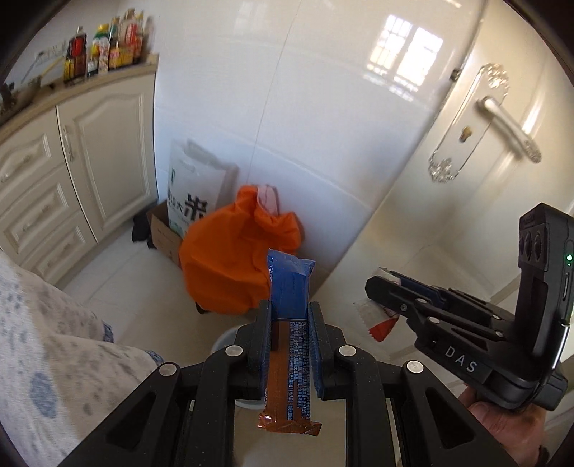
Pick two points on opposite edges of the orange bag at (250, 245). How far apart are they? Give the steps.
Physical span ≈ 40.1 cm
Endpoints: (188, 294), (294, 212)
Span in pixels = √((294 - 188)² + (294 - 212)²) = 134 px
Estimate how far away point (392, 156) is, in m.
0.447
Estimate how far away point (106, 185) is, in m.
0.676
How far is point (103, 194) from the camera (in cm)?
68.0
